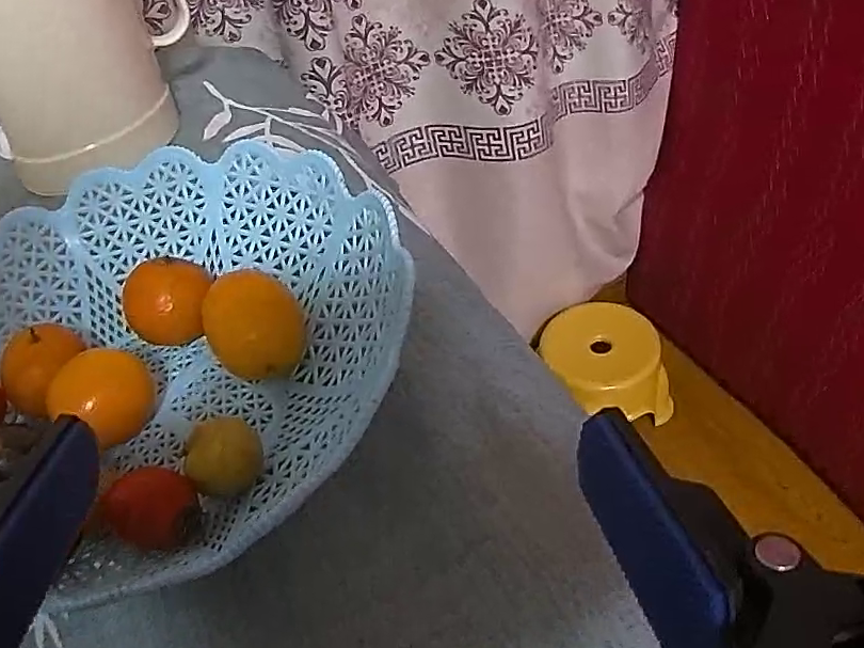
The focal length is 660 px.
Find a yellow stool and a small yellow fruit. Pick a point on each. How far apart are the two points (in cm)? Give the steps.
Yellow stool: pixel (606, 365), depth ≈ 94.7 cm
Small yellow fruit: pixel (225, 451), depth ≈ 19.6 cm
Gap in the image plane ≈ 47.1 cm
Depth gap = 94.7 - 19.6 = 75.1 cm
Distance = √(gap in the image plane² + depth gap²) = √(47.1² + 75.1²) = 88.6 cm
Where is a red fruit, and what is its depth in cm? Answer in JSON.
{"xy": [149, 508], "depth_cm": 17.5}
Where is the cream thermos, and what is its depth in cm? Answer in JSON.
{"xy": [49, 3], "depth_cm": 35.5}
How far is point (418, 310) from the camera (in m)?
0.263
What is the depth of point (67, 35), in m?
0.369
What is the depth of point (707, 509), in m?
0.075
